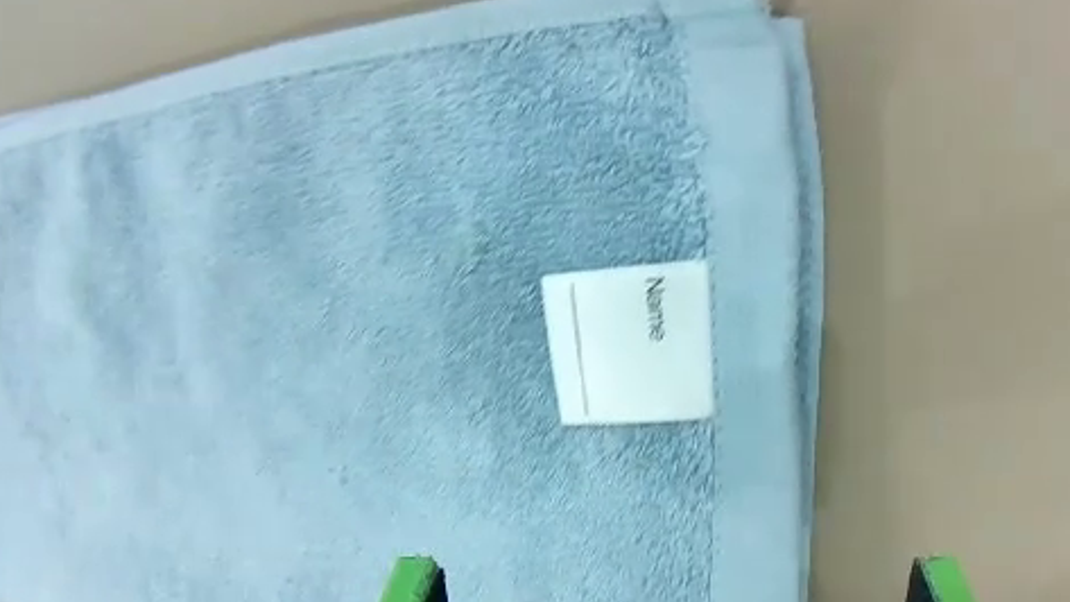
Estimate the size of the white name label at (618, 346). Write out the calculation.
Real span: about 3.3 cm
Edge pixels: (550, 353), (710, 339)
Span in the image = sqrt((710 - 550)^2 + (353 - 339)^2) = 161 px
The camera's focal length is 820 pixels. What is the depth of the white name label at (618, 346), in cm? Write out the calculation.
Distance from the camera = focal length * real span / span in the image = 820 * 3.3 / 161 = 16.8 cm
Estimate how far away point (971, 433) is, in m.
0.162
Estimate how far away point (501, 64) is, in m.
0.154
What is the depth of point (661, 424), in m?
0.170
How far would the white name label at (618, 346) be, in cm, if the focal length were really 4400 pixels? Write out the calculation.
Distance from the camera = focal length * real span / span in the image = 4400 * 3.3 / 161 = 90.2 cm
